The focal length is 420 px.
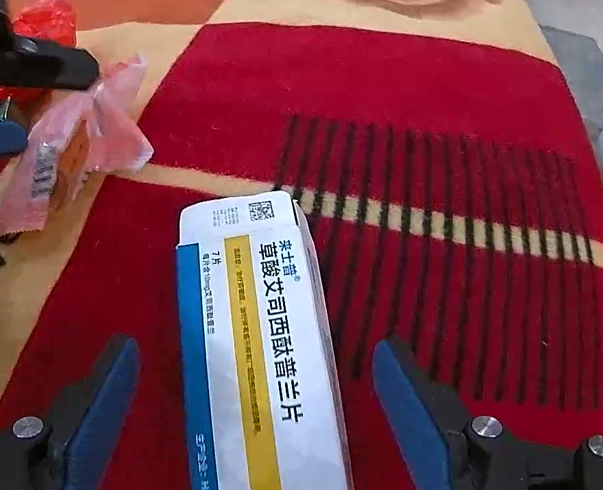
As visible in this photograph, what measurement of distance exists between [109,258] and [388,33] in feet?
0.66

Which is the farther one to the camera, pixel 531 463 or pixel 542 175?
pixel 542 175

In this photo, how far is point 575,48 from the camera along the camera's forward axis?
101.8cm

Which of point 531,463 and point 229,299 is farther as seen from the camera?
point 229,299

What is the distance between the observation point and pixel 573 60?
38.68 inches

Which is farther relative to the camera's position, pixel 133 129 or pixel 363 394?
pixel 133 129

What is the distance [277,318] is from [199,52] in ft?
0.58

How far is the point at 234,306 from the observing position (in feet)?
0.44

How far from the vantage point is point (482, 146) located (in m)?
0.18

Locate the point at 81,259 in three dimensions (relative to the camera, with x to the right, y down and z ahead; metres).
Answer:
(-0.091, 0.006, 0.159)

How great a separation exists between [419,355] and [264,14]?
8.97 inches

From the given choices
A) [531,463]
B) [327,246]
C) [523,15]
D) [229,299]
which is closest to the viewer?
[531,463]

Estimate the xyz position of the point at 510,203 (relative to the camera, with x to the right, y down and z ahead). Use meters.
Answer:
(0.089, -0.017, 0.164)

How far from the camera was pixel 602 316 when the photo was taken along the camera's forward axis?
13.6cm

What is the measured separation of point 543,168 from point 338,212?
10.2 cm

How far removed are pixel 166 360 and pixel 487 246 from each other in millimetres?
127

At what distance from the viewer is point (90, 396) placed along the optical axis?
0.08 meters

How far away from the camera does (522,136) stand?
18.3 cm

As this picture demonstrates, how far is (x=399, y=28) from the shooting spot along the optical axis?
232 millimetres

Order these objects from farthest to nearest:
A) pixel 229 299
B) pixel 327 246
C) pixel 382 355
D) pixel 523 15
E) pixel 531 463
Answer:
pixel 523 15 → pixel 327 246 → pixel 229 299 → pixel 382 355 → pixel 531 463

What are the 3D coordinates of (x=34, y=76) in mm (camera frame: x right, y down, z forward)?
(-93, -60, 120)

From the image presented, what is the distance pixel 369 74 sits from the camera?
8.22 inches

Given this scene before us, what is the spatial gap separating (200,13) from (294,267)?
216mm
